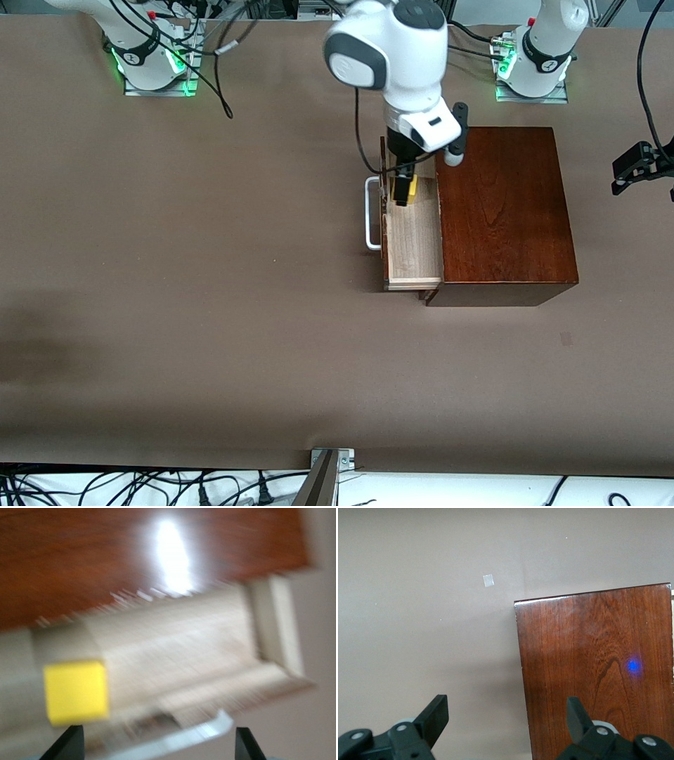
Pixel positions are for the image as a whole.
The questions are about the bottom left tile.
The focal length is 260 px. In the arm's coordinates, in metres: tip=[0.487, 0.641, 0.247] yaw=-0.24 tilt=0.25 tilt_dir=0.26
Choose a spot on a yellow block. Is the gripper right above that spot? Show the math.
Yellow block: at (75, 693)
Spot straight below the gripper: (142, 691)
Offset right in the image: about -0.066 m
Offset up in the image: about 0.011 m
Image right, in the arm's axes = (cos(yaw), sin(yaw)) = (cos(-0.24), sin(-0.24)) = (0.971, -0.238)
Image up, in the arm's axes = (-sin(yaw), cos(yaw)) = (0.238, 0.971)
Move = offset right * image right + offset up * image up = -0.066 * (0.971, -0.238) + 0.011 * (0.238, 0.971) = (-0.061, 0.026) m
New position = tip + move = (0.487, 0.641) + (-0.061, 0.026) = (0.426, 0.667) m
Distance to move = sqrt((-0.061)^2 + 0.026^2) = 0.066 m
Lined up (within 0.02 m)? 0.066 >= 0.02, so no
